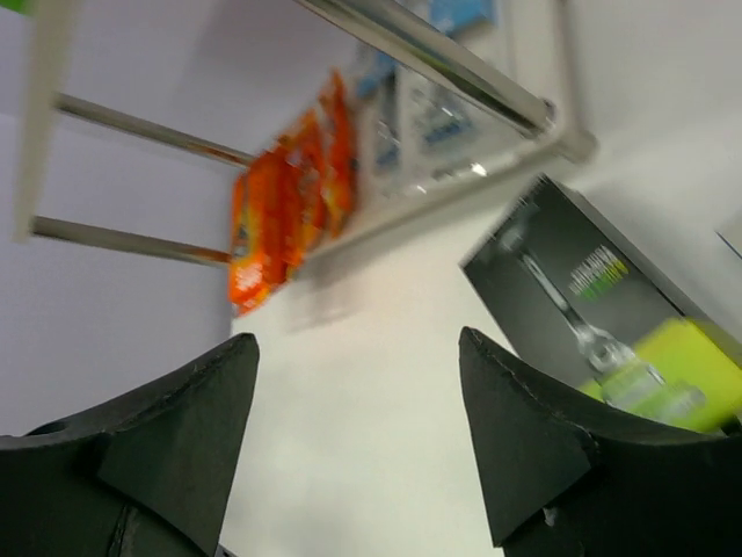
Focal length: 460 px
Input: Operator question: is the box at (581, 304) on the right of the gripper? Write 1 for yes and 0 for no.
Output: 1
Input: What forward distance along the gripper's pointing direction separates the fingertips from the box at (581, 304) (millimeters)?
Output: about 90 millimeters
